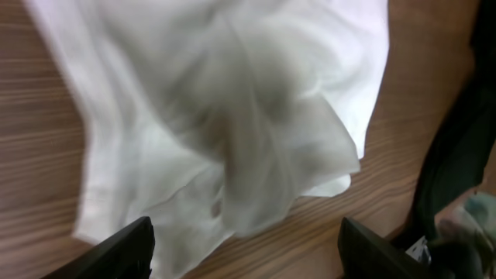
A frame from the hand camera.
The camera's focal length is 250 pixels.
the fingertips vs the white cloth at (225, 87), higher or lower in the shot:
lower
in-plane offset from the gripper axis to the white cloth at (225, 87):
left 1.4 cm; up 3.2 cm
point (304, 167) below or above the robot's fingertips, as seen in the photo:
above
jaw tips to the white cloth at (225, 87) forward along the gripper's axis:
8.6 cm
